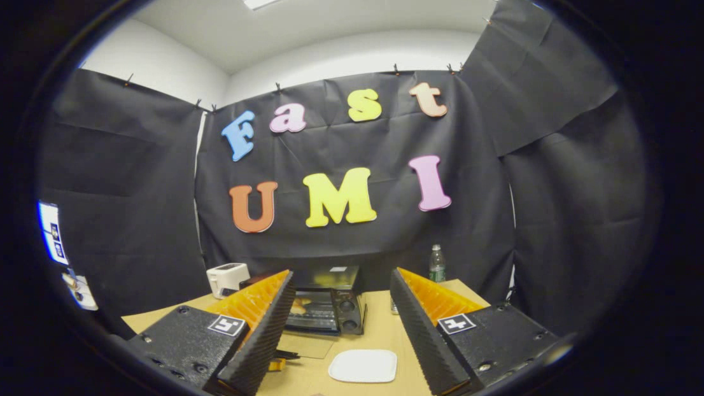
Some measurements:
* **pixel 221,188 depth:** 1103 mm
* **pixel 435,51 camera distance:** 1568 mm
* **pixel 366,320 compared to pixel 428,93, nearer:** pixel 366,320
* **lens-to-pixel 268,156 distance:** 1137 mm
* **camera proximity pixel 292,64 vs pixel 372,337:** pixel 372,337
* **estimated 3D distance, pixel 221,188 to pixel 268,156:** 392 mm
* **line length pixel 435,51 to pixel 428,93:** 1249 mm
